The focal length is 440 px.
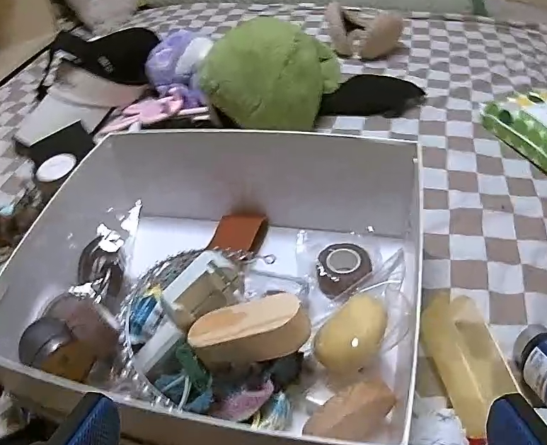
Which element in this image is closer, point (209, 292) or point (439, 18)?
point (209, 292)

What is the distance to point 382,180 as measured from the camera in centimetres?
35.7

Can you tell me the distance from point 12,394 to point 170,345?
13.6cm

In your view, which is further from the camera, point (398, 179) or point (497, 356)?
point (398, 179)

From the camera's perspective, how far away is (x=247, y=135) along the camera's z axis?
0.361m

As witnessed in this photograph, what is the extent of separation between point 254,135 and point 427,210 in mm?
196

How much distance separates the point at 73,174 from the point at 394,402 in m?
0.308

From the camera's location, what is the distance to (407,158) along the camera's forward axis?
1.106 feet

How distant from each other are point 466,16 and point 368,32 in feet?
1.126

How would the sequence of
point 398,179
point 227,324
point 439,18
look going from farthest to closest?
point 439,18 → point 398,179 → point 227,324

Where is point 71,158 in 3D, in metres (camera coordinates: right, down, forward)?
(-0.230, -0.077, 0.461)

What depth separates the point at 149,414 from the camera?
196 mm

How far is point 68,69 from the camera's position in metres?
0.569

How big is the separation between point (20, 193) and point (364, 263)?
448 millimetres

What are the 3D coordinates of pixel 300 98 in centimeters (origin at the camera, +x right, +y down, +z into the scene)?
(3.0, -14.5, 49.5)

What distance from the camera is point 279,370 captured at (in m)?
0.270

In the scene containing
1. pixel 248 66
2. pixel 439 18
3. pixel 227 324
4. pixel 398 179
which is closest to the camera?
pixel 227 324

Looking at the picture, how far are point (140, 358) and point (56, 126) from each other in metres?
0.430

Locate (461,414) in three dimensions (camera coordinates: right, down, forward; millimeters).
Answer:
(129, 130, 261)

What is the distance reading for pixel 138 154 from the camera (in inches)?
15.55

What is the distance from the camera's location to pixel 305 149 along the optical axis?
0.357 m

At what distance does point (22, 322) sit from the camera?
289 millimetres

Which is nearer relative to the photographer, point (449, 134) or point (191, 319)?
point (191, 319)
